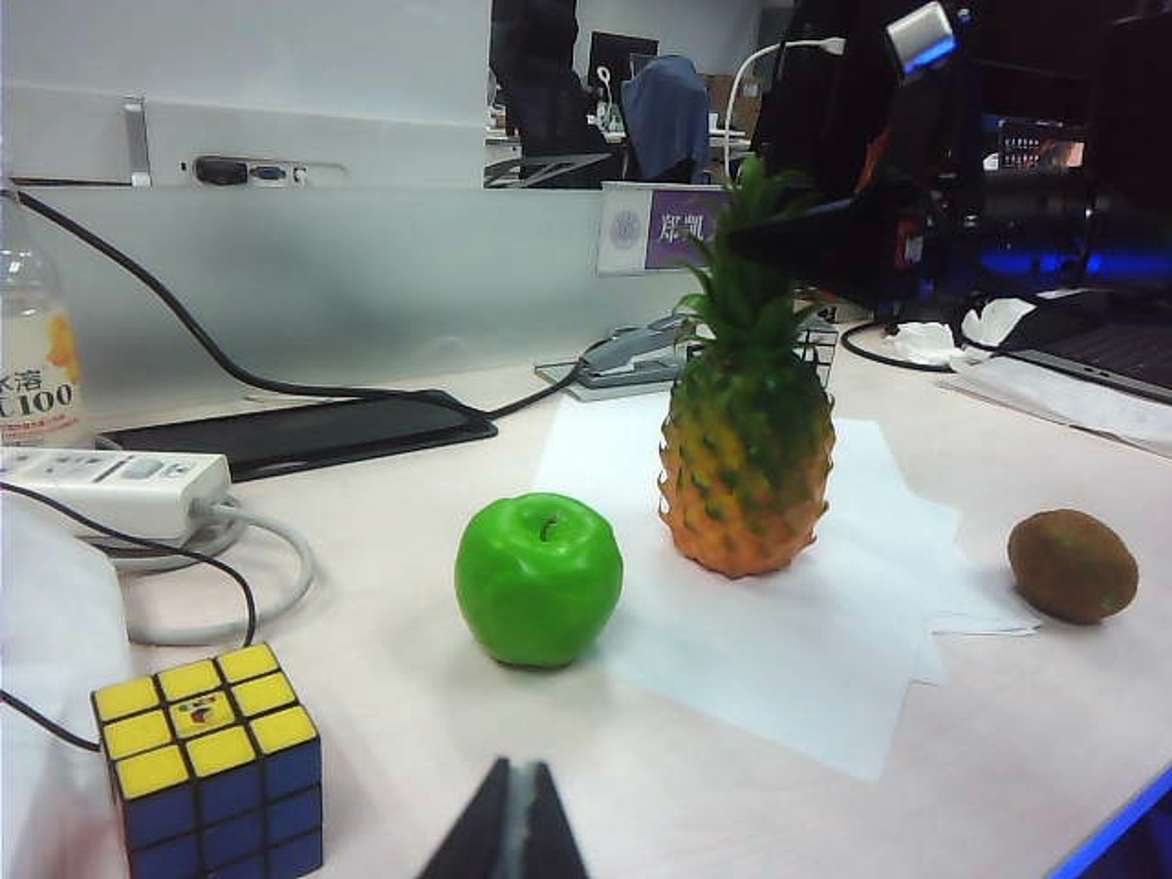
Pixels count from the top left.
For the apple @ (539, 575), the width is 76 mm.
